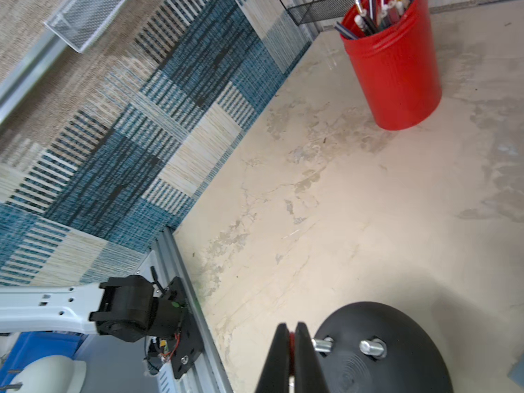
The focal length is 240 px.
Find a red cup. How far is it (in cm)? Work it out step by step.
Position in the image: (397, 71)
Endpoints: (355, 71), (435, 58)
Size in the image = √((435 - 355)² + (71 - 58)²) = 81 px
Real size ≈ 10.5 cm
Distance from the camera = focal length × real size / size in the image = 240 × 10.5 / 81 = 31.1 cm
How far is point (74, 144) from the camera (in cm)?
53.4
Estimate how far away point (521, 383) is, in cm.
16.7
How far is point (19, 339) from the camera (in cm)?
64.3
